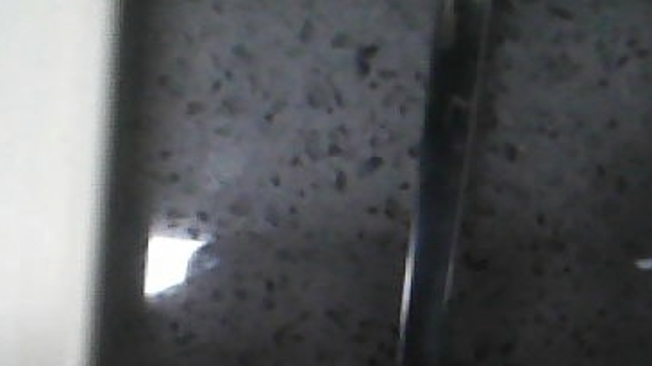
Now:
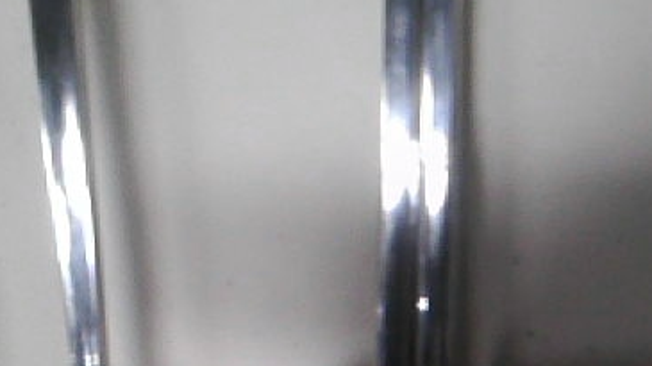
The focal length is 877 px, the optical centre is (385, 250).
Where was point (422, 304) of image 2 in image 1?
out of view
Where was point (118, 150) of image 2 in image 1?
out of view
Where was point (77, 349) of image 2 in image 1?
out of view
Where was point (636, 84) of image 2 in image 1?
out of view
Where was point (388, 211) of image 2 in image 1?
out of view
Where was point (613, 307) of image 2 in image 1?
out of view
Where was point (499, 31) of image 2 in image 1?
out of view
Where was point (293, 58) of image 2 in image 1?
out of view
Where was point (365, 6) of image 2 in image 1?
out of view
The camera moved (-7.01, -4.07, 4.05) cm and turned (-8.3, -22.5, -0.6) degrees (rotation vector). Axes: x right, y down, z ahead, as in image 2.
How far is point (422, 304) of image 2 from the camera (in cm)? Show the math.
In image 1: out of view, so can't triangulate
Depth by eye ≈ 12.0 cm
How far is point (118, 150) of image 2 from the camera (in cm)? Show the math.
In image 1: out of view, so can't triangulate
Depth by eye ≈ 13.2 cm
